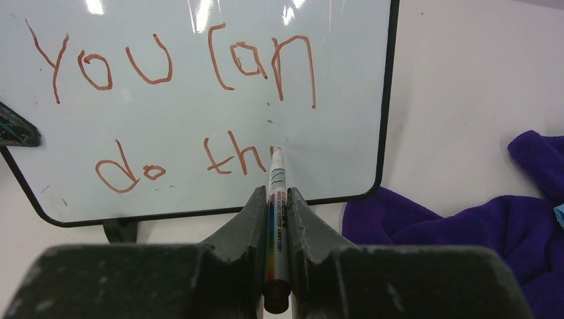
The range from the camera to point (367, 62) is 20 centimetres.
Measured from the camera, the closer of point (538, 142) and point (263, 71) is point (263, 71).
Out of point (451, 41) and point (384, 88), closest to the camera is point (384, 88).
